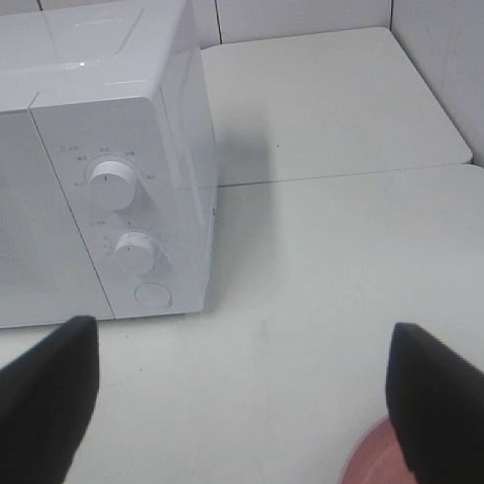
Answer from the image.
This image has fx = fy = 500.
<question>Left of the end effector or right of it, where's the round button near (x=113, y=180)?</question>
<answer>left</answer>
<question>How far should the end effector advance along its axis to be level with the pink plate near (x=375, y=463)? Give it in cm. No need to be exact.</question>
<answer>roughly 19 cm</answer>
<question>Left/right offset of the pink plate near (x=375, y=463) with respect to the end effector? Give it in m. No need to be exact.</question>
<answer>right: 0.10 m</answer>
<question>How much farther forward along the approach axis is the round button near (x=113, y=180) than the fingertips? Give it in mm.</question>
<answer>roughly 273 mm</answer>
